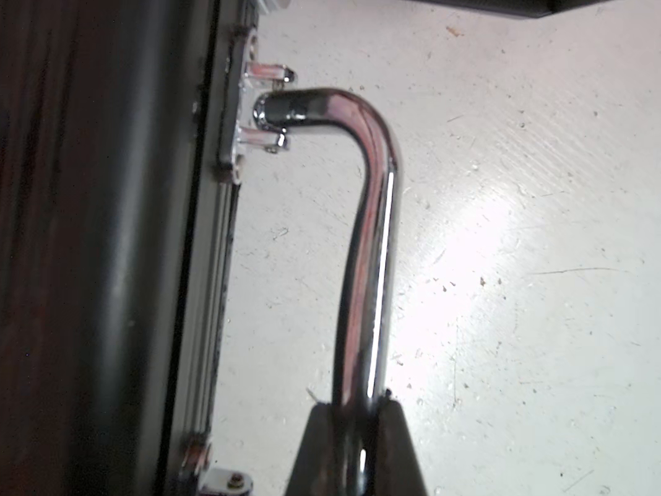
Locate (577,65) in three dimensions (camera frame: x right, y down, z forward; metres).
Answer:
(0.127, -0.088, 0.202)

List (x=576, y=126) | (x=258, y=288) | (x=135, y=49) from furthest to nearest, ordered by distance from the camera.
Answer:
(x=576, y=126), (x=258, y=288), (x=135, y=49)

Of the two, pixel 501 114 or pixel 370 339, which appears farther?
pixel 501 114

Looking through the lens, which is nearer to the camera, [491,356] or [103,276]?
[103,276]

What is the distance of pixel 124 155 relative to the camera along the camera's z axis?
67mm

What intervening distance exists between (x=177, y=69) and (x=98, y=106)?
1.4cm

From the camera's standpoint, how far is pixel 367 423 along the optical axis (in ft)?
0.293

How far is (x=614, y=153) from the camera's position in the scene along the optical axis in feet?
0.700

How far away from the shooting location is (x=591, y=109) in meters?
0.207

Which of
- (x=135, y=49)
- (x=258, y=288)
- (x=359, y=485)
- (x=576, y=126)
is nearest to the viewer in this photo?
(x=135, y=49)

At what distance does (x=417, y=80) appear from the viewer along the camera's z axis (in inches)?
7.28

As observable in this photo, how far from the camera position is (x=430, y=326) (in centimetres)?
20.0

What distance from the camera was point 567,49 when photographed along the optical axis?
0.657ft

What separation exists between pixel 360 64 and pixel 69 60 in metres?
0.135

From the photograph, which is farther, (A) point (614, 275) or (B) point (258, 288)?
(A) point (614, 275)

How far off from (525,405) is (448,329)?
0.058 metres

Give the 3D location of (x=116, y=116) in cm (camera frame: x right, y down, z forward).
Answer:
(-3.4, -2.0, 6.5)

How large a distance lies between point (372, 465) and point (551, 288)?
16.5 cm

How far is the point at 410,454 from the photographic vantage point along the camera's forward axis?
0.081 meters

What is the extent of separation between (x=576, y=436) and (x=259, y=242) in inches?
7.45

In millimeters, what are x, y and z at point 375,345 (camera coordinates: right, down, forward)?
(11, 21, 99)

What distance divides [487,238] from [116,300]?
0.173 meters

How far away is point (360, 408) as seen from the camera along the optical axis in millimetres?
90
